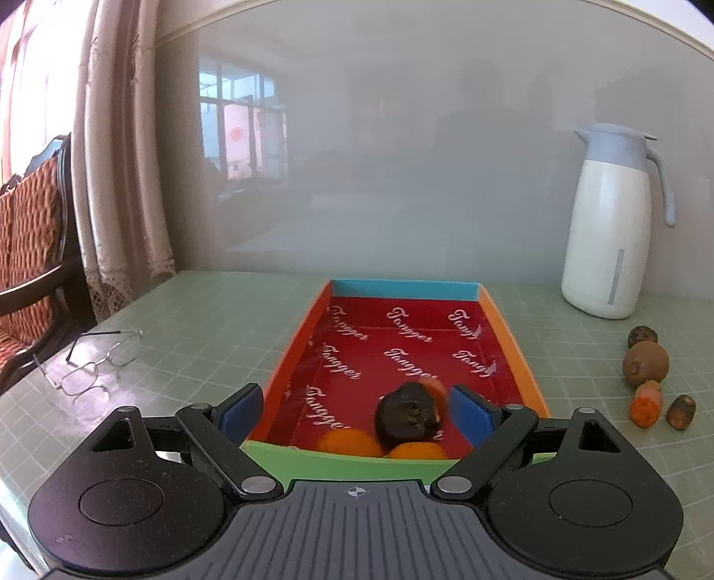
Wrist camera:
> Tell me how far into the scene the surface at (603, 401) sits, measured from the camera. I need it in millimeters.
233 mm.
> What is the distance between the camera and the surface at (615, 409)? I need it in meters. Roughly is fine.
0.22 m.
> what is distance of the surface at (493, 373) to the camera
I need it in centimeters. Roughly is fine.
27 cm.
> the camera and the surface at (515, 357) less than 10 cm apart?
No.
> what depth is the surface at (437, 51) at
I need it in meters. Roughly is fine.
0.39 m.
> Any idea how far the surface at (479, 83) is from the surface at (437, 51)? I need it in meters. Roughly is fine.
0.08 m.
